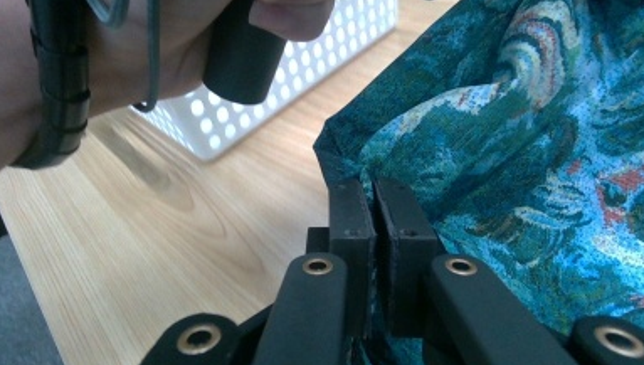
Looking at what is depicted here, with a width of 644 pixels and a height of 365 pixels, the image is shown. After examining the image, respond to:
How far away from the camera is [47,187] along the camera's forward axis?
0.302m

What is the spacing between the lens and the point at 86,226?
25.8 cm

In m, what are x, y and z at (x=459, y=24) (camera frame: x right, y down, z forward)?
(0.054, -0.062, 0.141)

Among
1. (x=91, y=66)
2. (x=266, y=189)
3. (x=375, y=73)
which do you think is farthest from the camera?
(x=375, y=73)

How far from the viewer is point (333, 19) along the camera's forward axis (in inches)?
11.70

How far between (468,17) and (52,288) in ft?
0.877

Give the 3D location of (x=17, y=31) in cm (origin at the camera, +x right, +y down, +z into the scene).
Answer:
(-7.7, -3.9, 9.6)

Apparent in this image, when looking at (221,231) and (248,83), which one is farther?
(221,231)

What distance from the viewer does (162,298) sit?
200 mm

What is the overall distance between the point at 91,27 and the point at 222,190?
0.162 m

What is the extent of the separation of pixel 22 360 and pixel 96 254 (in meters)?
0.963

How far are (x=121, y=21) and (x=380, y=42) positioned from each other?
0.296 meters

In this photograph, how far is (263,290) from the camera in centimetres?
19.0

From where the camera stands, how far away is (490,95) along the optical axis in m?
0.132

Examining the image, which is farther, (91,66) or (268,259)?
(268,259)

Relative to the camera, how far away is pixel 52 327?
0.204 meters

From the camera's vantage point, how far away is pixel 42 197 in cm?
29.4

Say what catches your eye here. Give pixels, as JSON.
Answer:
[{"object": "cloth", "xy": [520, 153]}]
